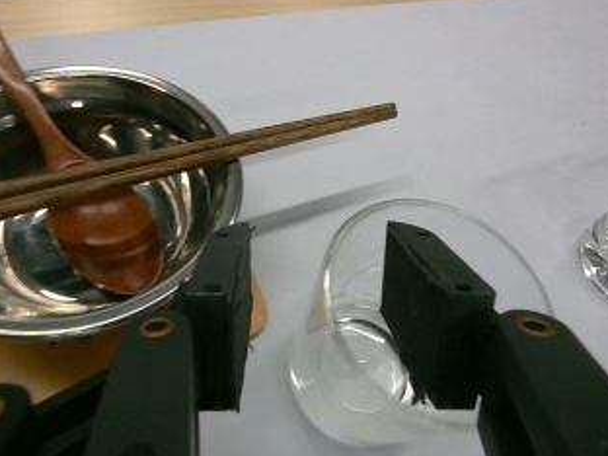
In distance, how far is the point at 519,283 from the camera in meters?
0.24

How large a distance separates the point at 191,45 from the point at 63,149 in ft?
0.50

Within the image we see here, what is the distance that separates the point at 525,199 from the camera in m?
0.28

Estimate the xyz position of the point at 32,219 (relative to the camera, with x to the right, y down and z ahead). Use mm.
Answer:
(-130, -4, 194)

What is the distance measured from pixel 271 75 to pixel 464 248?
17.5 cm

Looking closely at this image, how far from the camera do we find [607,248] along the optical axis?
26.3 cm

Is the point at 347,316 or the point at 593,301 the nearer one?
the point at 347,316

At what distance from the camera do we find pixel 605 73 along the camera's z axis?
0.39 meters

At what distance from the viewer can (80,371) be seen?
0.17m

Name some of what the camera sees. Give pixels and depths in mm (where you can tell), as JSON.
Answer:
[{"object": "glass", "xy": [355, 367]}, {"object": "bowl", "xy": [16, 246], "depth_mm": 183}]

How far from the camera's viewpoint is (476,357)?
3.00 inches

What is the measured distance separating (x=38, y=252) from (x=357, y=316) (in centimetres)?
15.4

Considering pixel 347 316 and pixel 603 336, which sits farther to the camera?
pixel 603 336

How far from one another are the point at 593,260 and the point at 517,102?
143 millimetres

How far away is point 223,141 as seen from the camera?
18.2 cm

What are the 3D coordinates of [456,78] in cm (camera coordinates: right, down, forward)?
(12.2, -11.9, 34.2)

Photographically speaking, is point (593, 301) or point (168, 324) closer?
point (168, 324)

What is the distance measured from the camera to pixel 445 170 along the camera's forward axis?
28.3 centimetres
